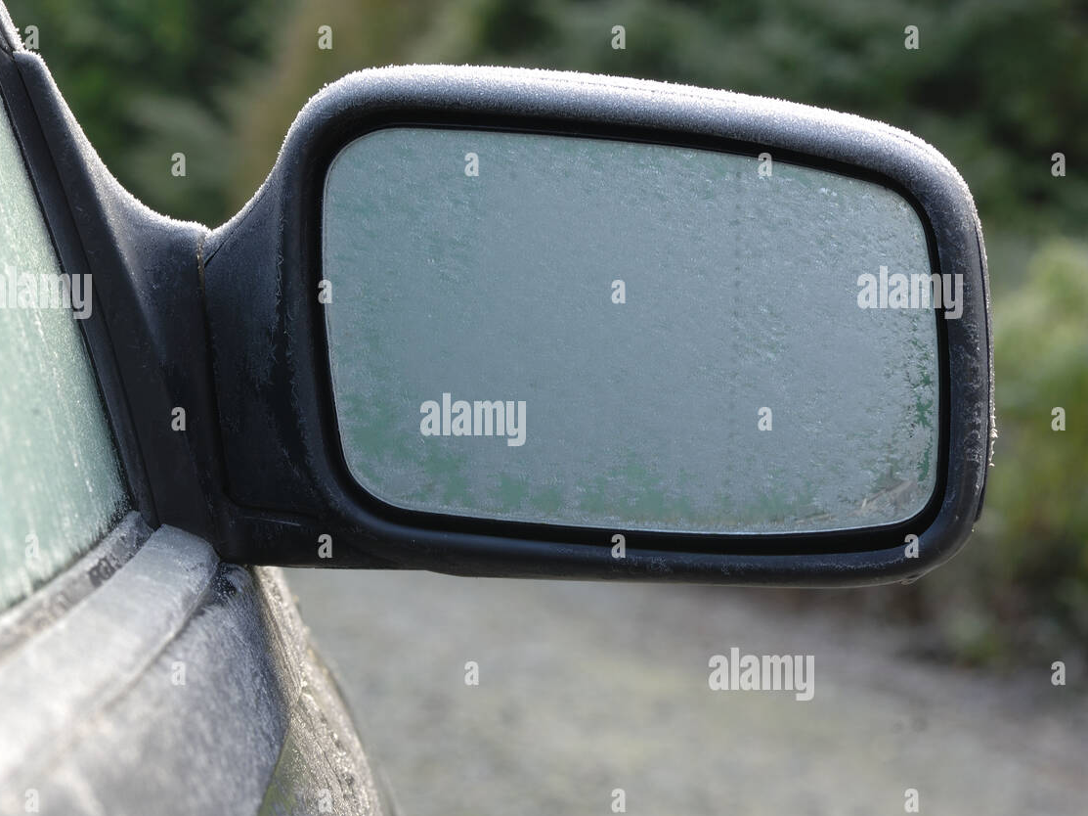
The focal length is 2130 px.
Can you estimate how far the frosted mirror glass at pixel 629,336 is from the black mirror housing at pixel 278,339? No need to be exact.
They're about 4 inches apart.

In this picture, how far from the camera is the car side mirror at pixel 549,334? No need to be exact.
Maybe 23 inches.

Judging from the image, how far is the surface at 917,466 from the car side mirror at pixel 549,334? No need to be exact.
Roughly 4 inches in a straight line.

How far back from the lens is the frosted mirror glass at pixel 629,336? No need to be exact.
Close to 23 inches.

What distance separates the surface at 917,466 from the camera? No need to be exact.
Approximately 24 inches.

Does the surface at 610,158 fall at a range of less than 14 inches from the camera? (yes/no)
no

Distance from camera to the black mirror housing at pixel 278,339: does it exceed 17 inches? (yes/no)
yes

